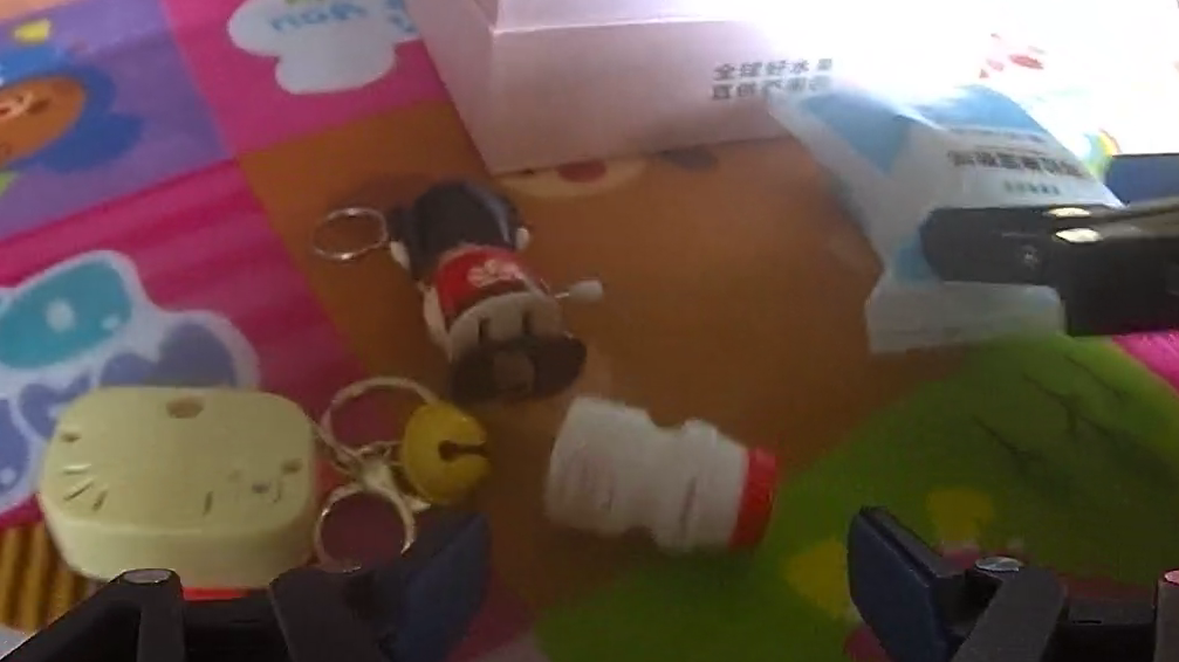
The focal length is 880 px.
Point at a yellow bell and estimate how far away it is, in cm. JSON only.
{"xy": [444, 453], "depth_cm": 17.1}
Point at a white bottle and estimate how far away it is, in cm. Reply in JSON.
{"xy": [656, 481], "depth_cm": 16.0}
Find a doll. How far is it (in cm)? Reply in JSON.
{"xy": [488, 288], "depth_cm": 19.3}
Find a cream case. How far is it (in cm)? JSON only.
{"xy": [177, 488], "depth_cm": 14.0}
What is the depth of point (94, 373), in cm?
18.9
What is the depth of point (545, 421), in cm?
19.9
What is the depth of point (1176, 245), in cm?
13.8
